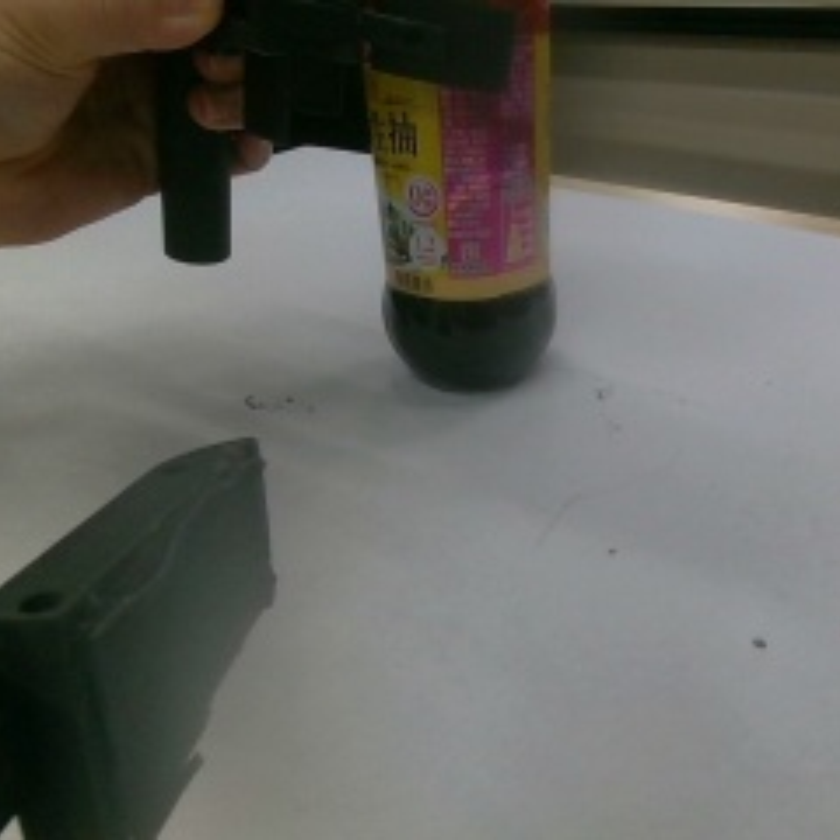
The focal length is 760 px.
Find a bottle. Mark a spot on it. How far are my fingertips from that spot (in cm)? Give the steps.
Where the fingertips would meet: pixel (597, 463), depth ≈ 11.2 cm
Bottle: pixel (460, 141), depth ≈ 24.1 cm
Forward = object depth - fingertip depth = 24.1 - 11.2 = 12.9 cm
Right of the fingertips ≈ -3.3 cm
Down from the fingertips ≈ -9.5 cm
Total distance = √(forward² + right² + down²) = √(12.9² + (-3.3)² + (-9.5)²) = 16.4 cm
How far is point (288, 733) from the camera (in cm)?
16.5
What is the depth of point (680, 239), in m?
0.43
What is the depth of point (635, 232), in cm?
44.3
